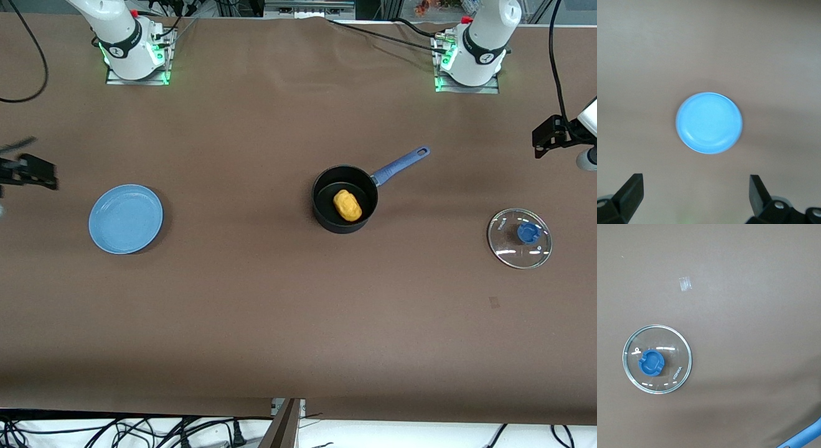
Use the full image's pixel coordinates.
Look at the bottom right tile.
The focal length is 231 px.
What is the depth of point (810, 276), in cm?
51.1
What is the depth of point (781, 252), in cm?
50.7
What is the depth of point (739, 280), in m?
0.52
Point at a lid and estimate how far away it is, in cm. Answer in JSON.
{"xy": [657, 367], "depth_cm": 52.0}
